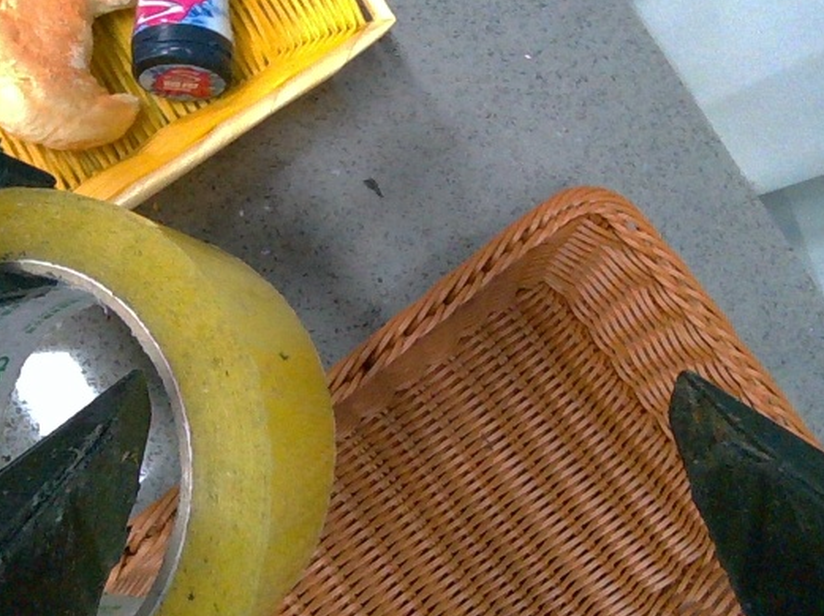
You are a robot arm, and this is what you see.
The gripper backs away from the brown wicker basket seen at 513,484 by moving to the left.
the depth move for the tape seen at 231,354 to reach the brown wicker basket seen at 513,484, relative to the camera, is farther
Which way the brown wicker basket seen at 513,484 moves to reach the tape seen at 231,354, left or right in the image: left.
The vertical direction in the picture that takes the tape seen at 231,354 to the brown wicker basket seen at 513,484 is down.
